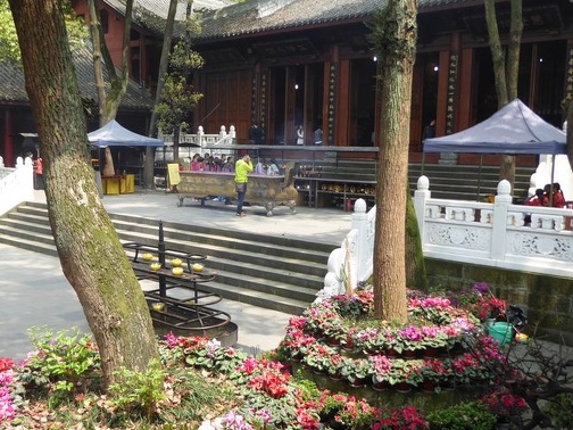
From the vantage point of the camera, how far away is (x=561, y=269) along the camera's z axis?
9054 mm

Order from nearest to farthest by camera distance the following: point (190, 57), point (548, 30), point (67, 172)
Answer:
point (67, 172) < point (548, 30) < point (190, 57)

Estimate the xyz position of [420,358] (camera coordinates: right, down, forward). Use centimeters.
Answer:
(131, 142, 661)

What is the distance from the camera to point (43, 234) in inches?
622

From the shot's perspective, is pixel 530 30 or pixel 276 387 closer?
pixel 276 387

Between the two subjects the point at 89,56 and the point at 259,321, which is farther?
the point at 89,56

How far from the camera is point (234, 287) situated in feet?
37.2

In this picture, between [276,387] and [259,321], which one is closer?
[276,387]

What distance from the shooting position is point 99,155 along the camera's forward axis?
22881 millimetres

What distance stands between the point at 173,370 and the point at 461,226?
236 inches

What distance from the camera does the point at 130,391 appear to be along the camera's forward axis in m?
4.64

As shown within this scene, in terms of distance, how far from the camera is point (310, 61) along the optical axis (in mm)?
22444

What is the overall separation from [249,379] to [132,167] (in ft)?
69.3

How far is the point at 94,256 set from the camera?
4.62m

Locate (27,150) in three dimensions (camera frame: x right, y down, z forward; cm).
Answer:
(-919, -229, 2288)

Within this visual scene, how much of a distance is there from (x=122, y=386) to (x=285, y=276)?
6550mm

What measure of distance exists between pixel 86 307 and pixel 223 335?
3069 mm

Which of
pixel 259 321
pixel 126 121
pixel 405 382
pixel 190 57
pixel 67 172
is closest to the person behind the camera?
pixel 67 172

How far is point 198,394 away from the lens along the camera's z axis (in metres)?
5.01

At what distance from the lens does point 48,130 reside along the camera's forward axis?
4.56m

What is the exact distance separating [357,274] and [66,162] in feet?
20.2

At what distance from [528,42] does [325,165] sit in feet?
20.8

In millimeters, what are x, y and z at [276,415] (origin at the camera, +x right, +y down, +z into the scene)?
(-74, 1483, 4852)
